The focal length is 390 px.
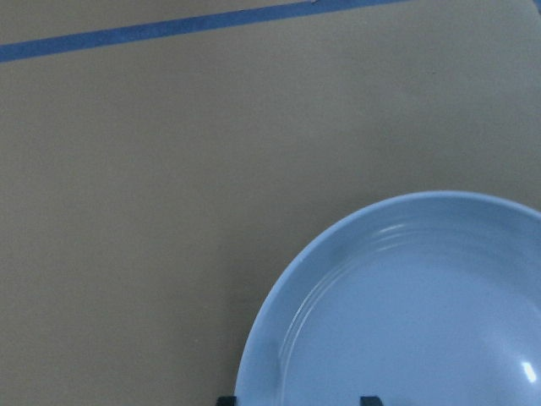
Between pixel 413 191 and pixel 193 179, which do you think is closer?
pixel 193 179

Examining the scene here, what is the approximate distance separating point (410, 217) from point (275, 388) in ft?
0.340

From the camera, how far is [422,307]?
0.197 m

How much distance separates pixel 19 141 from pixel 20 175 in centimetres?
1.7

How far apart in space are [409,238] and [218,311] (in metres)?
0.101

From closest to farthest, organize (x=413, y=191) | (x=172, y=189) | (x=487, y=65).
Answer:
(x=172, y=189)
(x=413, y=191)
(x=487, y=65)

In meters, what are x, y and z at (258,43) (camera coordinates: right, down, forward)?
(-0.007, -0.092, 0.225)

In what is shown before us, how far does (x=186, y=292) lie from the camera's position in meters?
0.186

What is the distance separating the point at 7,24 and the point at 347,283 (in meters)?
0.218

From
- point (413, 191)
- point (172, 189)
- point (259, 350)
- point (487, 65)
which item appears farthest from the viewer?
point (487, 65)

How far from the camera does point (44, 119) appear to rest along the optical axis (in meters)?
0.193

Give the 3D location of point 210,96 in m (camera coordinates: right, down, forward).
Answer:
(-0.032, -0.059, 0.212)

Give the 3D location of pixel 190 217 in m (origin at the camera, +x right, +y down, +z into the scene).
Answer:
(-0.040, 0.006, 0.195)

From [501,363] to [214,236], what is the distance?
156 millimetres

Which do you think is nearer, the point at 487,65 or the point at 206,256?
the point at 206,256

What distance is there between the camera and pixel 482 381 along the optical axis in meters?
0.193

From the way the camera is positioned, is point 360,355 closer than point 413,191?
Yes

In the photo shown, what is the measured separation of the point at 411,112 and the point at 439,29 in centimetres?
6.5

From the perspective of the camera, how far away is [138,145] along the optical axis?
0.199 meters

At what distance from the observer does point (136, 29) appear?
0.213 meters

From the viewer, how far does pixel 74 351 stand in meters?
0.172

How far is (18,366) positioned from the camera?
0.548 ft

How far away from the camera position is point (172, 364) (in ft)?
0.583
